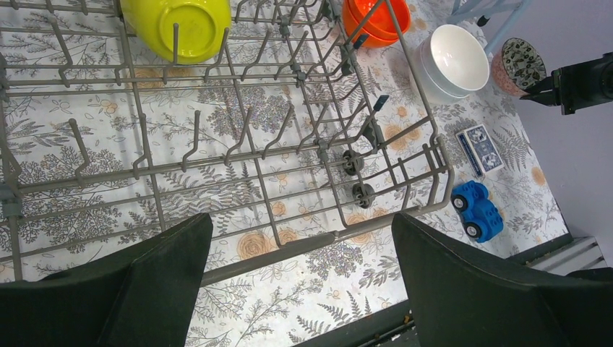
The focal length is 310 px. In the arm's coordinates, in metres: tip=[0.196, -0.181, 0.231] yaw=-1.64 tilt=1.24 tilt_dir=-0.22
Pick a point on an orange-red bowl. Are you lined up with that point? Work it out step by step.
Orange-red bowl: at (375, 43)
Going straight down, the gripper lands at: (221, 254)
Gap right in the image ~ 0.197 m
Gap up in the image ~ 0.328 m
Image right, in the arm's axes = (cos(yaw), sin(yaw)) = (cos(-1.64), sin(-1.64)) = (-0.069, -0.998)
Image up, in the arm's axes = (-sin(yaw), cos(yaw)) = (0.998, -0.069)
Move = gap right * image right + gap up * image up = 0.197 * (-0.069, -0.998) + 0.328 * (0.998, -0.069) = (0.314, -0.219) m
New position = tip + move = (0.196, -0.181) + (0.314, -0.219) = (0.510, -0.400) m
Distance to move = sqrt(0.314**2 + (-0.219)**2) = 0.383 m
Lined up (within 0.02 m)? 0.383 >= 0.02, so no
